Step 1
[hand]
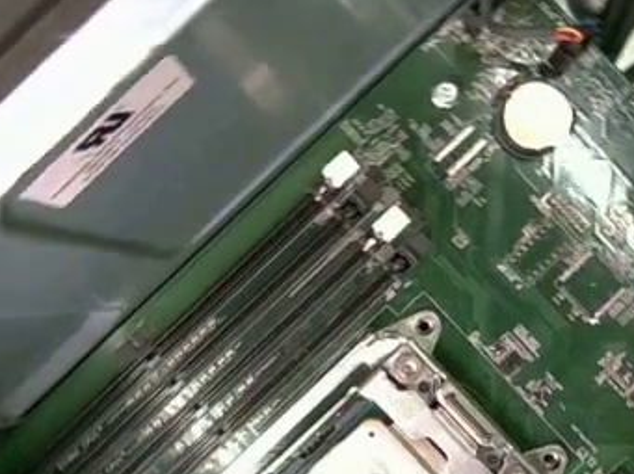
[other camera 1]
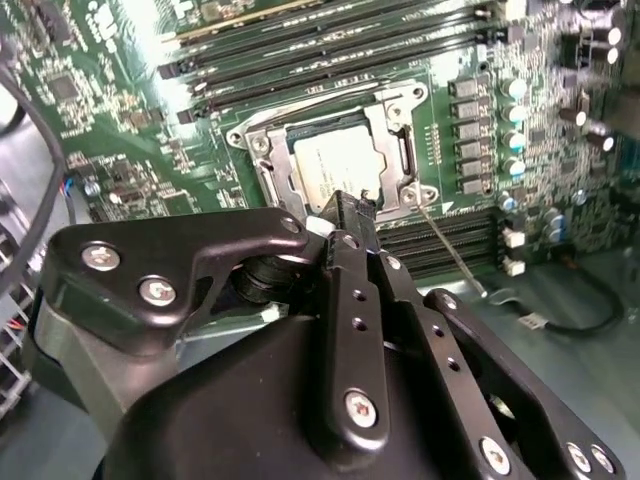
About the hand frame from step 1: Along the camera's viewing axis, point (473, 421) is 8.3 inches out.
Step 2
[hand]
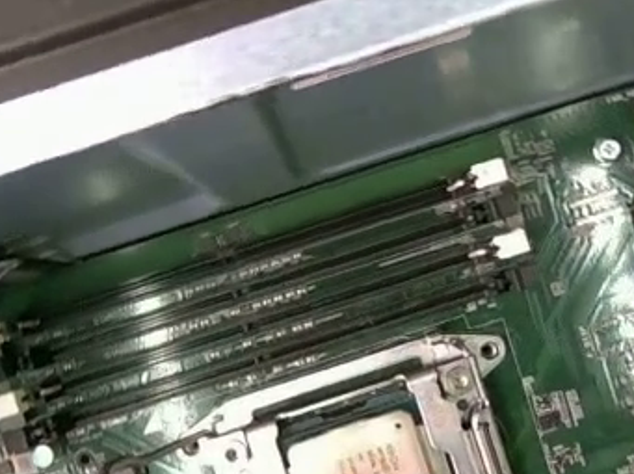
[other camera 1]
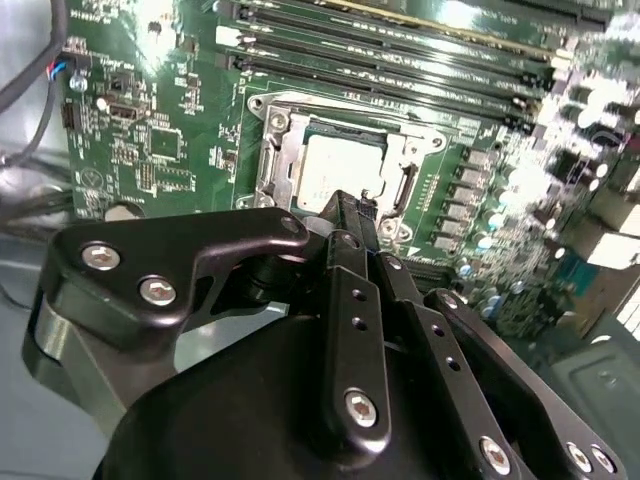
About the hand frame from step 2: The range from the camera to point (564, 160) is 8.7 inches.
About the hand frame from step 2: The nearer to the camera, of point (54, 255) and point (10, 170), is point (10, 170).
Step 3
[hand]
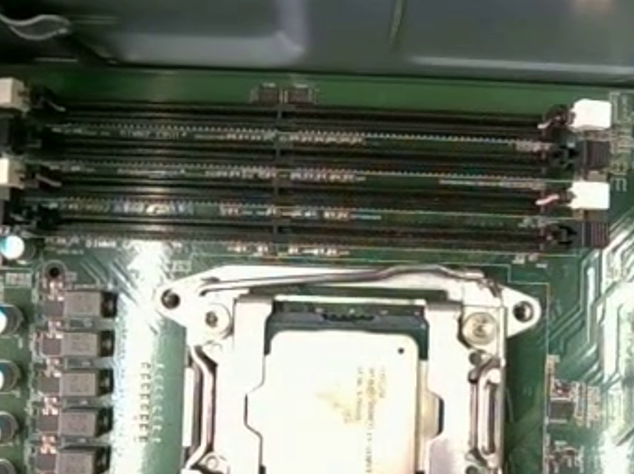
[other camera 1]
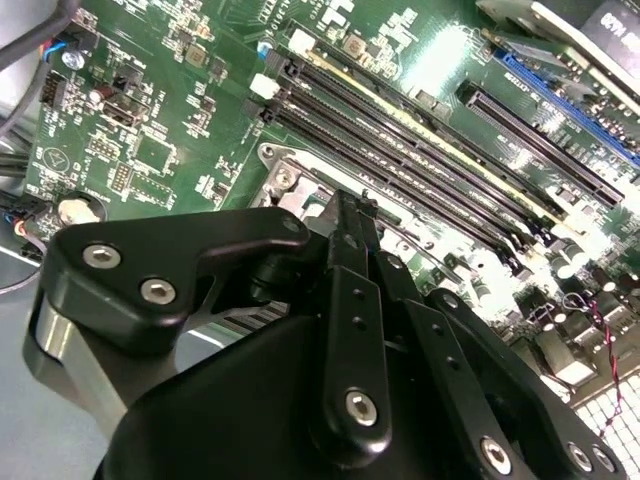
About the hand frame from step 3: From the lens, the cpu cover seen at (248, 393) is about 7.4 inches away.
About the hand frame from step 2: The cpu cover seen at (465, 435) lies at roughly 8.3 inches from the camera.
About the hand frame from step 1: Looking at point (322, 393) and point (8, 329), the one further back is point (322, 393).
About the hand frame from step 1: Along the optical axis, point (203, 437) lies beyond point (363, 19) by 2.0 inches.
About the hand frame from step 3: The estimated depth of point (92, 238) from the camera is 7.9 inches.
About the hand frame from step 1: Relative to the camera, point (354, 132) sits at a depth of 8.8 inches.
